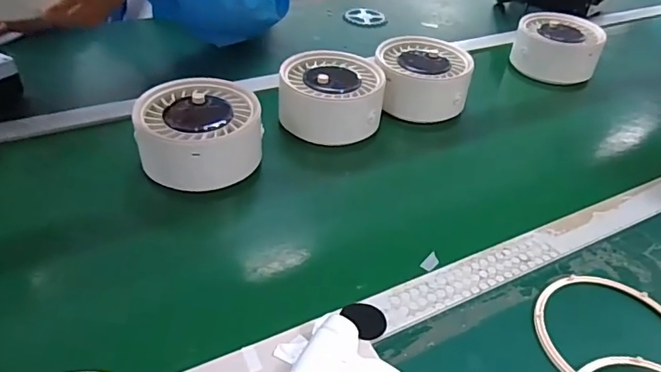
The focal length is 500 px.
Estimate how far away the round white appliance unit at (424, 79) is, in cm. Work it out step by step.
Opposite edges: (375, 61), (474, 61)
Actual span ≈ 14.7 cm
Apparent span = 474 - 375 = 99 px
Distance = focal length × actual span / apparent span = 500 × 14.7 / 99 = 74.2 cm
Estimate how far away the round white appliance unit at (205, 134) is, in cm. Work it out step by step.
Opposite edges: (133, 130), (264, 130)
Actual span ≈ 15.5 cm
Apparent span = 264 - 133 = 131 px
Distance = focal length × actual span / apparent span = 500 × 15.5 / 131 = 59.2 cm
